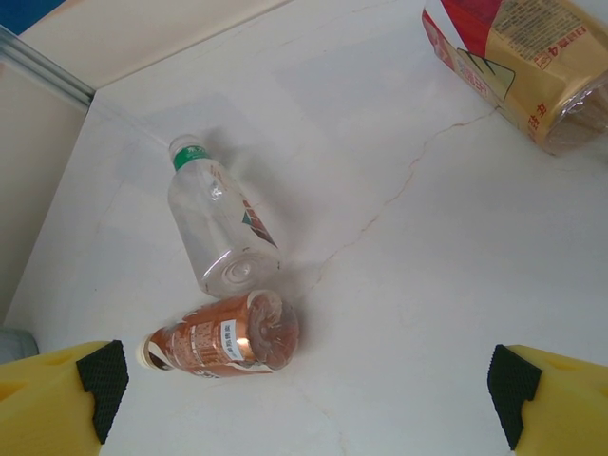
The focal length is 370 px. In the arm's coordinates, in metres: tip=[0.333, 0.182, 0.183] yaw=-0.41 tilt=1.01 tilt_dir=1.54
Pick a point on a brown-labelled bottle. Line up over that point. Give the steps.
Brown-labelled bottle: pixel (224, 334)
Spot straight below the gripper: (448, 387)
Offset right in the image ≈ -0.126 m
Offset up in the image ≈ 0.031 m
Image right, in the arm's axes = (cos(yaw), sin(yaw)) = (cos(-0.41), sin(-0.41)) = (0.917, -0.399)
Image up, in the arm's axes = (-sin(yaw), cos(yaw)) = (0.399, 0.917)
Move = offset right · image right + offset up · image up = -0.126 · (0.917, -0.399) + 0.031 · (0.399, 0.917) = (-0.103, 0.079) m
New position = tip + move = (0.333, 0.182) + (-0.103, 0.079) = (0.230, 0.261) m
Length of the move = √((-0.103)² + 0.079²) = 0.130 m
Lined up to begin with (within 0.02 m)? 0.130 ≥ 0.02, so no
